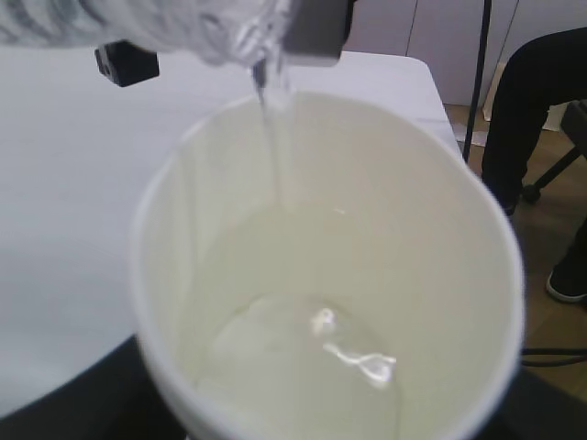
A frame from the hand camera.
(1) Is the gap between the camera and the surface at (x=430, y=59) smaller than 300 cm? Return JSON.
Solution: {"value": true}
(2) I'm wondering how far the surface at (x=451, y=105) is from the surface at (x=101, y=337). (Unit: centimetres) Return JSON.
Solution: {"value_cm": 200.7}
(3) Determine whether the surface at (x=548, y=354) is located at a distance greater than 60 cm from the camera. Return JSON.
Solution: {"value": true}
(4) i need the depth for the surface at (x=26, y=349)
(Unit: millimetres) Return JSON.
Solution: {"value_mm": 208}
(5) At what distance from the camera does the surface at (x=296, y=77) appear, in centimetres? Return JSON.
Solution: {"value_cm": 48.3}
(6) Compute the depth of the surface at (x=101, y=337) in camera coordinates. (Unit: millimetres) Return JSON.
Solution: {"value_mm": 215}
